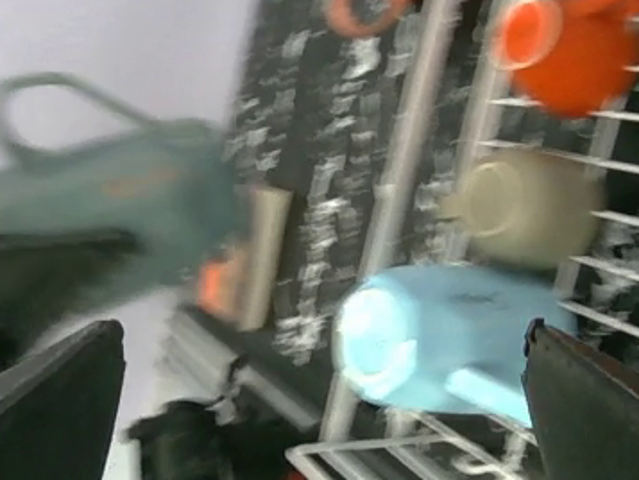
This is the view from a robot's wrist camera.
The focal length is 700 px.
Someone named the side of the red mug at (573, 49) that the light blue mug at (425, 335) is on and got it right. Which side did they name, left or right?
left
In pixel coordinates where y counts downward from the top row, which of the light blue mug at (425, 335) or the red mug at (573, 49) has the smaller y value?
the red mug
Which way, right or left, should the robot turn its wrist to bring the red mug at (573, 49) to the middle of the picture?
right
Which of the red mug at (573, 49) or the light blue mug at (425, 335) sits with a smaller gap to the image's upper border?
the red mug
